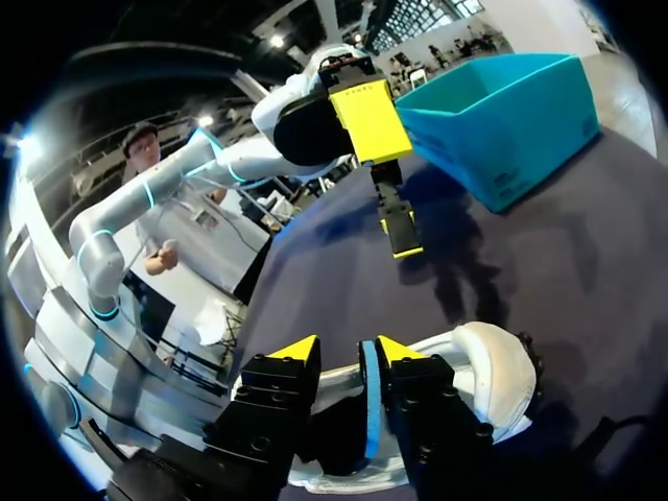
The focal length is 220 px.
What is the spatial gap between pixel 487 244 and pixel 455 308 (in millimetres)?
86

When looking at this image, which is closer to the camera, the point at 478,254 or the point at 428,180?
the point at 478,254

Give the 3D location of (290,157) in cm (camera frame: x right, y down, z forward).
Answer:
(-5.6, -9.7, 19.3)

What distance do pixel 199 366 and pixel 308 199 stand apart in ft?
11.935

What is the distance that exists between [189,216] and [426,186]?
2.958ft

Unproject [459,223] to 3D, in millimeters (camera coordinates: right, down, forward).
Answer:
(151, -44, 269)

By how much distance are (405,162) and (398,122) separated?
488 millimetres

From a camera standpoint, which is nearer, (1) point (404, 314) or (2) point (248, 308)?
(1) point (404, 314)

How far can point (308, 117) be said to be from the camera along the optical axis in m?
0.160

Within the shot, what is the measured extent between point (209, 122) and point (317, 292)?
7036 millimetres

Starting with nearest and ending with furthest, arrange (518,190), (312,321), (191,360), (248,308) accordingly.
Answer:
(518,190), (312,321), (248,308), (191,360)

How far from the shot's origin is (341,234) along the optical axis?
490 mm

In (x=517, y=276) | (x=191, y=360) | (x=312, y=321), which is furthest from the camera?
(x=191, y=360)

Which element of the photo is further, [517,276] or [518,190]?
[518,190]

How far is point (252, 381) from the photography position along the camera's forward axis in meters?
0.073

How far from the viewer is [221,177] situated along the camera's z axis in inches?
19.00

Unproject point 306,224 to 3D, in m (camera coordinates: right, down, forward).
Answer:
(-0.143, -0.107, 0.726)

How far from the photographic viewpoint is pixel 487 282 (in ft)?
0.637

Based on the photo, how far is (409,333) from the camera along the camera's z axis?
225 mm

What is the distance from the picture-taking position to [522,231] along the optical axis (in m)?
0.192

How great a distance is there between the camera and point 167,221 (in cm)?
66.2

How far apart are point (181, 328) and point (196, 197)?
7.464 ft

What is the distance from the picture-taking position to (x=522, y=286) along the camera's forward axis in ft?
0.533
